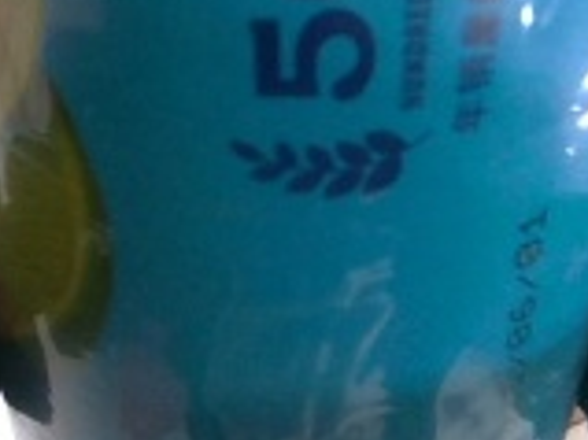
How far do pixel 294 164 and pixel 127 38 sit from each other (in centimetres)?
1.5

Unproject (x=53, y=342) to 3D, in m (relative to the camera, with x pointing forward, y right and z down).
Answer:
(0.073, -0.023, 0.011)

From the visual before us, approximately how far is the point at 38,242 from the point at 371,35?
0.110 ft

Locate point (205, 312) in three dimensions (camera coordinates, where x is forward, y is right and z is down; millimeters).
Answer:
(66, -7, 8)

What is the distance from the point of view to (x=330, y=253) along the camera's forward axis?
2.49 inches

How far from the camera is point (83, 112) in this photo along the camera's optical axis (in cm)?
6.0

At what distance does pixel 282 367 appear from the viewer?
0.068 meters

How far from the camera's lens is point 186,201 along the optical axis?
61 millimetres

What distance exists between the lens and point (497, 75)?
0.060m

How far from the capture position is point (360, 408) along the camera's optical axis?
0.072m

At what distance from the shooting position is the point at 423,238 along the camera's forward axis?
6.4 cm

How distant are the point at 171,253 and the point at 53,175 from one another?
0.038 feet

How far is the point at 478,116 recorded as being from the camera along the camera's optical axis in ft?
0.199

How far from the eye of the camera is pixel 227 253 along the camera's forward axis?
6.3 cm

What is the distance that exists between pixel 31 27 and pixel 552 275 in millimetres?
49

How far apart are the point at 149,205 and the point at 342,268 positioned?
0.016 metres

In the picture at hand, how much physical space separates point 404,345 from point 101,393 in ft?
0.093

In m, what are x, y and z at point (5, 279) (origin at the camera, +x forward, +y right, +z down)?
(0.074, -0.028, 0.006)
